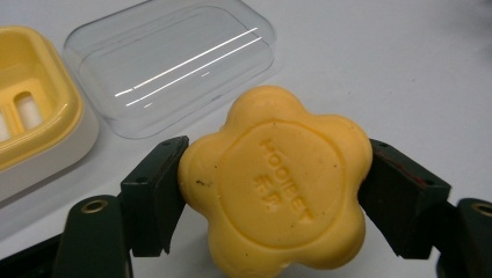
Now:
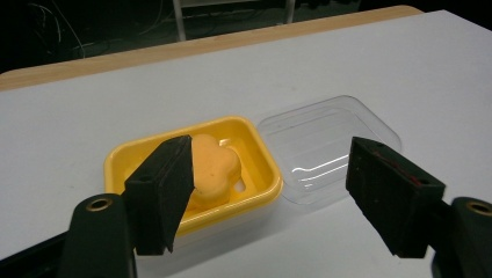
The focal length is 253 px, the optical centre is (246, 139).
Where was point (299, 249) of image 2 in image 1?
[227, 102]
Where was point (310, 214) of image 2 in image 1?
[240, 67]
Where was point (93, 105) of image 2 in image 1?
out of view
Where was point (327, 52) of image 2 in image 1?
out of view
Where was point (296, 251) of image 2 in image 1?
[223, 105]
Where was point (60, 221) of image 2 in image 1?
out of view
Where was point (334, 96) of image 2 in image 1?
out of view
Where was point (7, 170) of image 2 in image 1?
out of view
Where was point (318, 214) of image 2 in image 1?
[250, 66]
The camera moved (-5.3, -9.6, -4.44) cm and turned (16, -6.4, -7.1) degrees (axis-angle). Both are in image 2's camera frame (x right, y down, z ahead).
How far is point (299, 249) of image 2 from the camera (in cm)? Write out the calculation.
Match in image 1: (227, 102)
Lens distortion: small
Corrected for the turn = (227, 102) rotated by (-16, 6.4, 7.1) degrees = (256, 173)
Parallax in y = 173 - 249 = -76 px
Pixels from centre = 173 - 139 = 34 px
Depth = (focal length * move down - pixels from centre * move ahead) / parallax = (253 * (-9.6) - 34 * (-4.44)) / (-76) = (-2428.8 - (-150.96)) / (-76) = -2277.84 / (-76) = 30.0 cm
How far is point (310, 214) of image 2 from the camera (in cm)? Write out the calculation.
Match in image 1: (240, 67)
Lens distortion: small
Corrected for the turn = (240, 67) rotated by (-16, 6.4, 7.1) degrees = (272, 141)
Parallax in y = 141 - 214 = -73 px
Pixels from centre = 141 - 139 = 2 px
Depth = (focal length * move down - pixels from centre * move ahead) / parallax = (253 * (-9.6) - 2 * (-4.44)) / (-73) = (-2428.8 - (-8.88)) / (-73) = -2419.92 / (-73) = 33.1 cm
